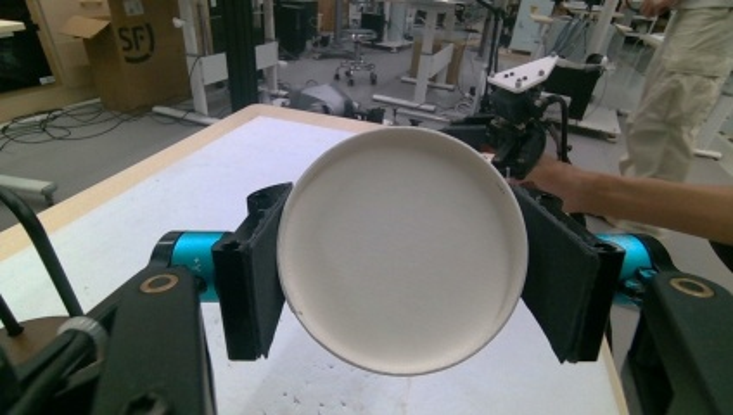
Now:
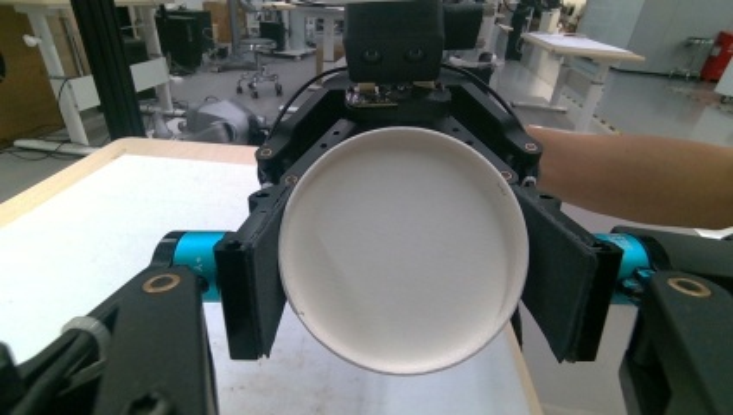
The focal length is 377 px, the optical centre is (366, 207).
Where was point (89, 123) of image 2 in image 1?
[209, 97]
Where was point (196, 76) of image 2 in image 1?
[299, 62]
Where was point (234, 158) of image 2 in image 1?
[346, 127]
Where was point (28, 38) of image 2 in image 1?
[176, 21]
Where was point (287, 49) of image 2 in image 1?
[385, 40]
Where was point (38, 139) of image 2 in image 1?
[171, 107]
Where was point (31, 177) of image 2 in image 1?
[163, 138]
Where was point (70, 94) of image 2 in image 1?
[199, 70]
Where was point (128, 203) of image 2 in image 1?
[266, 152]
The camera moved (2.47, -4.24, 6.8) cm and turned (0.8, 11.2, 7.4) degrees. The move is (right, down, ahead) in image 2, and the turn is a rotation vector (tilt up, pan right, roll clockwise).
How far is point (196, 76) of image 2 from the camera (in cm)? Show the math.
In image 1: (299, 62)
Lens distortion: small
Without the rotation = (299, 62) rotated by (-0.8, -11.2, -7.4) degrees = (201, 75)
Parallax in x = 201 - 196 = 5 px, too small to triangulate
Depth ≈ 342.9 cm
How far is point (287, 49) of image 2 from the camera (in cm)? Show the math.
In image 1: (385, 40)
Lens distortion: small
Without the rotation = (385, 40) rotated by (-0.8, -11.2, -7.4) degrees = (290, 48)
Parallax in x = 290 - 287 = 3 px, too small to triangulate
Depth ≈ 433.0 cm
